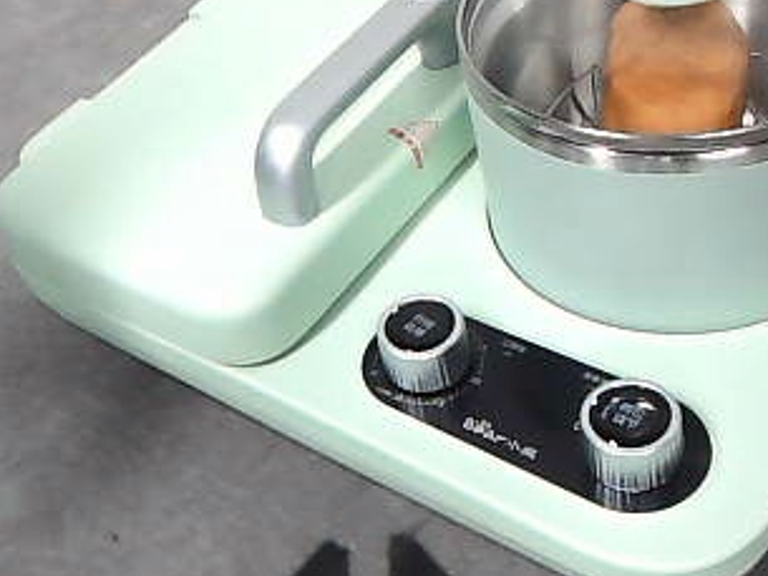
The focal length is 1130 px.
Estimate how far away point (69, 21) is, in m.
0.76
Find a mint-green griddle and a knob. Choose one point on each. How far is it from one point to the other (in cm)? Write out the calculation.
Mint-green griddle: at (132, 210), depth ≈ 47.4 cm
Knob: at (424, 340), depth ≈ 41.0 cm
Difference in the image plane ≈ 13.0 cm
Depth difference = 47.4 − 41.0 = 6.4 cm
Total distance = √(difference in the image plane² + depth difference²) = √(13.0² + 6.4²) = 14.5 cm
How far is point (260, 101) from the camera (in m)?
0.51
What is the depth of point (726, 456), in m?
0.38
